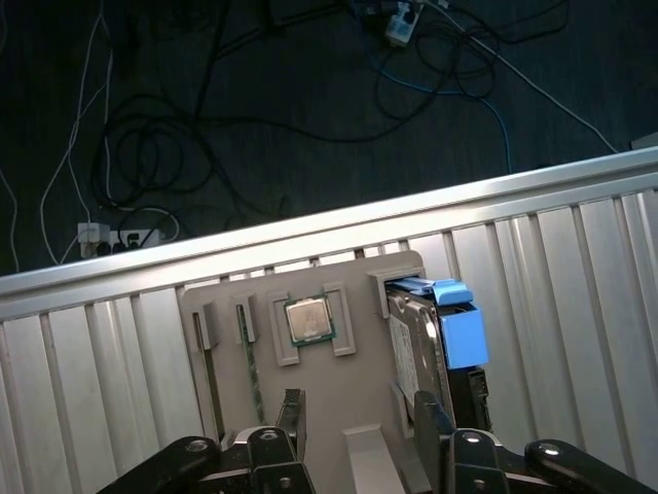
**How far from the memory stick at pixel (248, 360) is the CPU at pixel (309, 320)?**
5.8 cm

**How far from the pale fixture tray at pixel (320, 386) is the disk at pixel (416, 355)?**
13.2 cm

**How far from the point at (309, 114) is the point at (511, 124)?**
60.4 cm

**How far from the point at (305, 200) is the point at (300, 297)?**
86.6 cm

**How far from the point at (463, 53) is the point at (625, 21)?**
50.8 cm

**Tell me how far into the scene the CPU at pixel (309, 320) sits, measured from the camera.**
33.6 cm

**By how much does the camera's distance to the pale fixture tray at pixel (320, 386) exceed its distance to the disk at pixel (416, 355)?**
10.5 cm

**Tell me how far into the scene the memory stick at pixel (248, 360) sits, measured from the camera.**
32.1 cm

